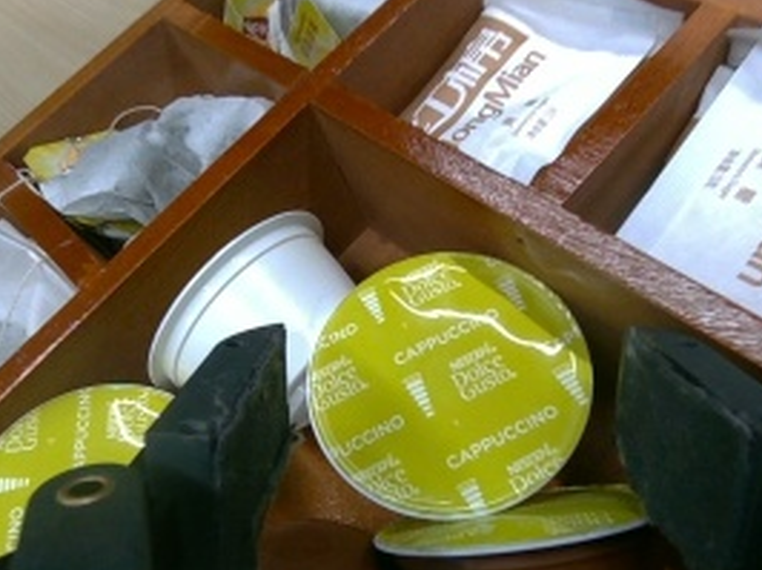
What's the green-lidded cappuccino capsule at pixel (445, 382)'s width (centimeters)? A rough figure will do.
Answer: ~5 cm
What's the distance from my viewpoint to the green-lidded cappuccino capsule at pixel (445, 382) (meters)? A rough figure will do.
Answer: ~0.12 m
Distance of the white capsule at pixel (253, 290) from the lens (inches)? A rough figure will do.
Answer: ~5 in
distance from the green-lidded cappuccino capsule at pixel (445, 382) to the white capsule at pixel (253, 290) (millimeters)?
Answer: ~42 mm
